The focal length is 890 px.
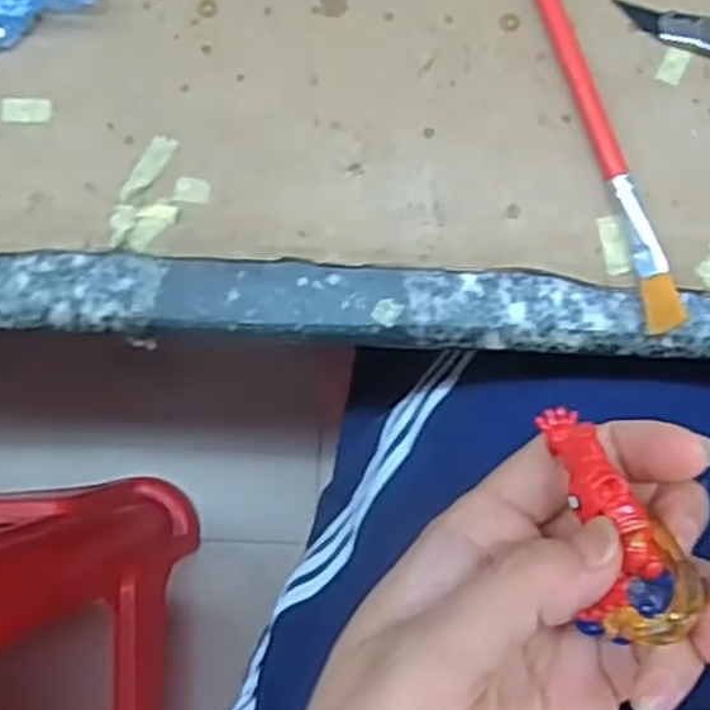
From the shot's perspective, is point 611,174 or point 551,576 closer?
point 551,576

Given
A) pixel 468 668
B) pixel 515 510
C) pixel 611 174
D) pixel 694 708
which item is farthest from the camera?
pixel 694 708

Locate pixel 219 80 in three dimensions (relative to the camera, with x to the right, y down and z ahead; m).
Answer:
(-0.043, -0.089, 0.295)

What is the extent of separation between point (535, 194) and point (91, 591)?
0.70 meters

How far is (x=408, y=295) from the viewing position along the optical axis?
28.8 cm

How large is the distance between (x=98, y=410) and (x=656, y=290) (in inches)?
37.42

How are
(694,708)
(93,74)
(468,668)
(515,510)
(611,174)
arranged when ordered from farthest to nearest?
(694,708)
(93,74)
(611,174)
(515,510)
(468,668)

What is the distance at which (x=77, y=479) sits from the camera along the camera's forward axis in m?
1.14

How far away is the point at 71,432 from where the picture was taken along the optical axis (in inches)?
44.58

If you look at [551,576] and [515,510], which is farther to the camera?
[515,510]

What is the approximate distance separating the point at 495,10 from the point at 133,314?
0.503ft

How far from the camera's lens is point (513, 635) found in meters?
0.19

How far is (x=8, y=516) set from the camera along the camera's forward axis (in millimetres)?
917

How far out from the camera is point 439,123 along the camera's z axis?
283mm

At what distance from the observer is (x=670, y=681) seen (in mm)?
196

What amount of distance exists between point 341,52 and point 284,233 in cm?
6.2

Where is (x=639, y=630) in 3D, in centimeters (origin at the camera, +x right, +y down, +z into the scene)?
(6.1, 5.9, 18.6)

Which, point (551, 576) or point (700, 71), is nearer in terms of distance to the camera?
point (551, 576)

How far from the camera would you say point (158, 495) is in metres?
1.03

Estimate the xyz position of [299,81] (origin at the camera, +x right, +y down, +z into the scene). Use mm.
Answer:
(-17, -88, 291)

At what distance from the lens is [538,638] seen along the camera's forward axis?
0.723 ft

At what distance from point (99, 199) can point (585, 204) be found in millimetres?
155

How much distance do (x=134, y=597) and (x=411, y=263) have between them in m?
0.68
